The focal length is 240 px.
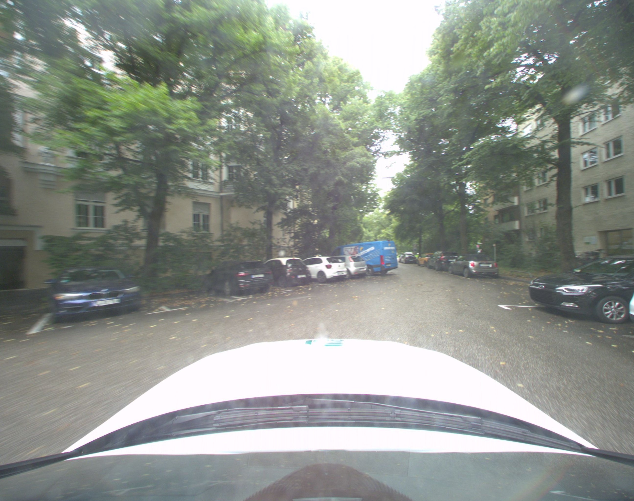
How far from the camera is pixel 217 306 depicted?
7105 mm

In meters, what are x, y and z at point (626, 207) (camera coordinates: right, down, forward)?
(20.97, -2.81, 16.32)

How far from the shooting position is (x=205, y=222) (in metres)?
18.7

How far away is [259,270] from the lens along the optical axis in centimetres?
963

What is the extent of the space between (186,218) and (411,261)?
28231 mm

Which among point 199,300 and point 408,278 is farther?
point 408,278

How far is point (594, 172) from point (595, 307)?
70.7 ft

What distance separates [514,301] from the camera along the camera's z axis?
721 centimetres

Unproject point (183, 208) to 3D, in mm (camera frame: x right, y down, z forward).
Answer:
(-10172, -2945, 17429)

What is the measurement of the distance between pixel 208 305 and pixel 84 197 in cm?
1338

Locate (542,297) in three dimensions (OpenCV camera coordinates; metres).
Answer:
(5.50, 1.18, 5.91)

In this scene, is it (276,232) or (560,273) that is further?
(276,232)

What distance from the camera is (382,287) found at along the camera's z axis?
10.3 m

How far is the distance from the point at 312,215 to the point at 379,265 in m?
5.59

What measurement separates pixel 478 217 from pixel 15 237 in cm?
4015

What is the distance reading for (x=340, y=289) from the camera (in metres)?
9.89

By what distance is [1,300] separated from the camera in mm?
9444

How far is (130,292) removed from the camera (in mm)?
6636

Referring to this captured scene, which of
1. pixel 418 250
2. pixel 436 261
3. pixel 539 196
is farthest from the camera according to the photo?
pixel 418 250

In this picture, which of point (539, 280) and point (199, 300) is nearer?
point (539, 280)

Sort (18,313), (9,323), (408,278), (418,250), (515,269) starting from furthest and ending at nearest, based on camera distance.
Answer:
(418,250) > (515,269) > (408,278) > (18,313) > (9,323)

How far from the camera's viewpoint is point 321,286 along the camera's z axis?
36.5 ft

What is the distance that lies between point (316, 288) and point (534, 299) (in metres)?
7.32
